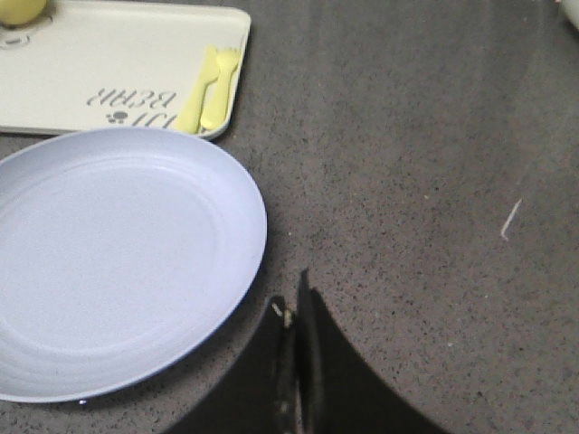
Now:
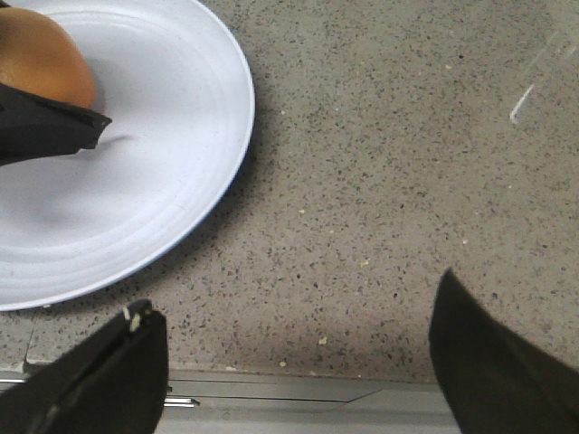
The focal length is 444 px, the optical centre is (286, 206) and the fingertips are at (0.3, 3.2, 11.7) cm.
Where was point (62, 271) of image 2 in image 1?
[99, 370]
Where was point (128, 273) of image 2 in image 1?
[157, 371]
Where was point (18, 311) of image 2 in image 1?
[59, 405]
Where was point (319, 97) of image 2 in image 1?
[320, 221]
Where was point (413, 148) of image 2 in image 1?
[401, 263]
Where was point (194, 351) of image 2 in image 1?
out of view
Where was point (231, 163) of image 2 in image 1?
[246, 276]
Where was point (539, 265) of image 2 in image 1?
[517, 366]
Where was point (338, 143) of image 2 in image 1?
[337, 258]
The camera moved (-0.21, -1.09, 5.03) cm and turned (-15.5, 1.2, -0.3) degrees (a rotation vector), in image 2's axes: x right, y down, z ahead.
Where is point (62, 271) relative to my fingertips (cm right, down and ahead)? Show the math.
Match in image 1: (99, 370)
Lens distortion: small
Without the rotation = (99, 370) rotated by (15.5, -1.2, 0.3) degrees = (99, 243)
Shift in x = 99 - 62 = 37 px
Pixels from centre = 99 - 286 = -187 px
Depth = (focal length * move right - pixels from centre * move ahead) / shift = (444 * (-0.21) - (-187) * 5.03) / 37 = (-93.24 - (-940.61)) / 37 = 847.37 / 37 = 22.9 cm
Right of the camera: about -11.4 cm
Down from the camera: about 3.3 cm
From the fingertips = (right, down, depth) - fingertips = (-11.4, 3.3, 22.9) - (0.3, 3.2, 11.7) = (-11.7, 0.1, 11.2) cm
If I closed now, would that point be between the fingertips? no
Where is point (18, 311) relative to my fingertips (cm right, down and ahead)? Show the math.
Match in image 1: (59, 405)
Lens distortion: small
Without the rotation = (59, 405) rotated by (15.5, -1.2, 0.3) degrees = (65, 274)
Shift in x = 65 - 18 = 47 px
Pixels from centre = 65 - 286 = -221 px
Depth = (focal length * move right - pixels from centre * move ahead) / shift = (444 * (-0.21) - (-221) * 5.03) / 47 = (-93.24 - (-1111.63)) / 47 = 1018.39 / 47 = 21.7 cm
Right of the camera: about -12.9 cm
Down from the camera: about 5.1 cm
From the fingertips = (right, down, depth) - fingertips = (-12.9, 5.1, 21.7) - (0.3, 3.2, 11.7) = (-13.2, 1.9, 10.0) cm
If I closed now, would that point be between the fingertips? no
